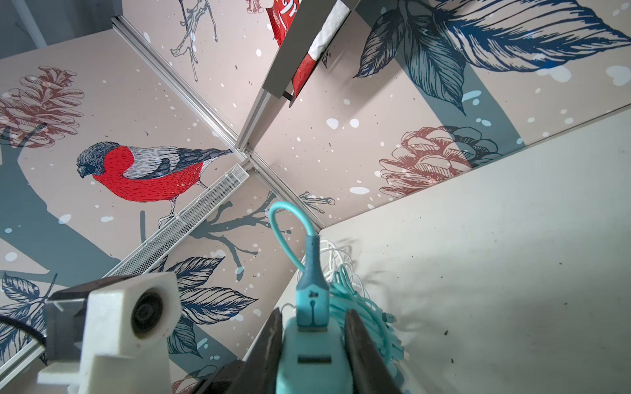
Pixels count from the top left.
**Question:** So how far away from us is the teal plug @ (312, 354) in this picture in cm? Use a full sentence.
**Answer:** The estimated depth of the teal plug @ (312, 354) from the camera is 7.1 cm.

**Question:** Does the camera see the spot at pixel (365, 24) from a shorter distance than the spot at pixel (154, 183)?
**Answer:** yep

**Question:** Say the depth of the spot at pixel (238, 253). In cm, please. Use a full sentence.
**Answer:** From where the picture was taken, the spot at pixel (238, 253) is about 71.6 cm away.

**Question:** Please report the distance between the lens and the spot at pixel (369, 275). In cm, please. Use a full sentence.
**Answer:** The estimated depth of the spot at pixel (369, 275) from the camera is 42.6 cm.

